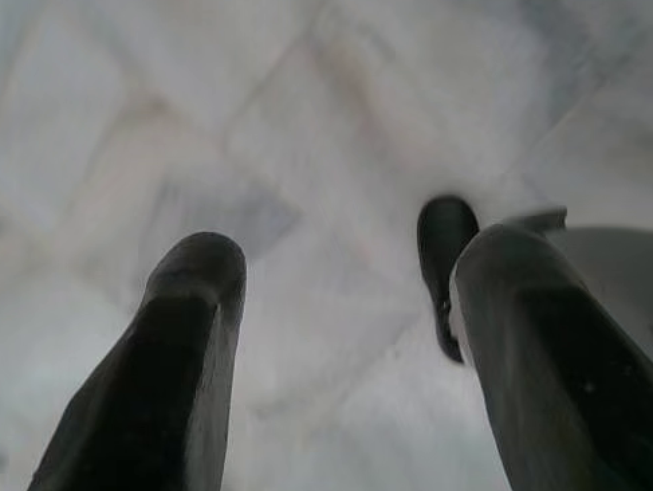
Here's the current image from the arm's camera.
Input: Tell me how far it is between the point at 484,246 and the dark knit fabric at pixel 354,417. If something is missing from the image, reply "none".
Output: none
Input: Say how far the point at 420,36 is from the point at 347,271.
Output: 10.4 inches
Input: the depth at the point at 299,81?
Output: 23.2 inches
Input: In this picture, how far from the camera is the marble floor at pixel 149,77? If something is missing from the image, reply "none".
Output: 23.7 inches
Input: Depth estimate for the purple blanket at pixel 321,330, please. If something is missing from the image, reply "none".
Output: none
